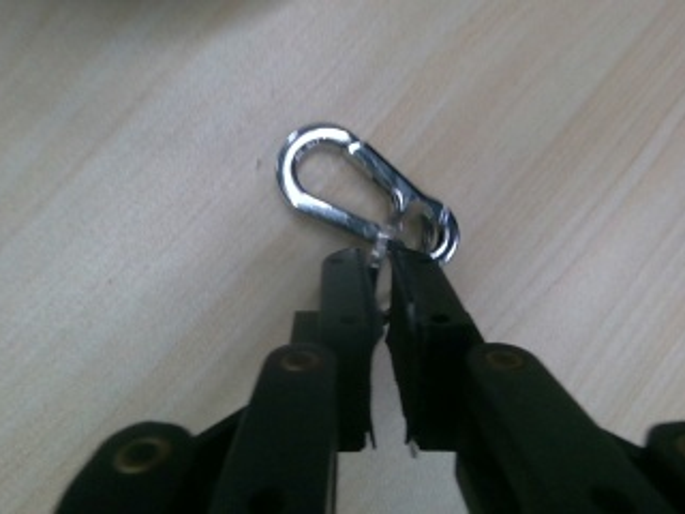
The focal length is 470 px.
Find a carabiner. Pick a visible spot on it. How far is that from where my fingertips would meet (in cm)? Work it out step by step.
Where the fingertips would meet: pixel (371, 288), depth ≈ 11.4 cm
Carabiner: pixel (324, 133), depth ≈ 11.6 cm
Ahead = object depth − fingertip depth = 11.6 − 11.4 = 0.2 cm
Right of the fingertips ≈ -1.2 cm
Down from the fingertips ≈ -3.8 cm
Straight-line distance = √(ahead² + right² + down²) = √(0.2² + (-1.2)² + (-3.8)²) = 4.0 cm
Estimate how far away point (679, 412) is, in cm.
13.7
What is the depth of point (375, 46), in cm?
11.9
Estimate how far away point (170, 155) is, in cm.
11.1
